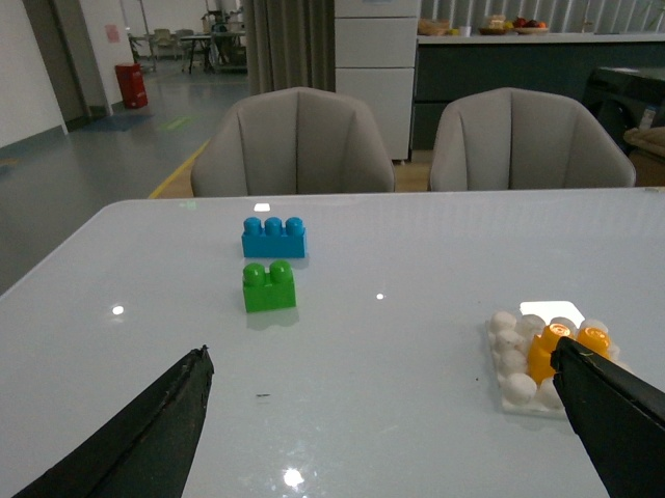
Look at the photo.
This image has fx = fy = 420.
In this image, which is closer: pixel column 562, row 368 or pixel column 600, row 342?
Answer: Pixel column 562, row 368, it seems.
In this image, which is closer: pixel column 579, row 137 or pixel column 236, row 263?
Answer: Pixel column 236, row 263, it seems.
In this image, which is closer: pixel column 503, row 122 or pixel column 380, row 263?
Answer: Pixel column 380, row 263, it seems.
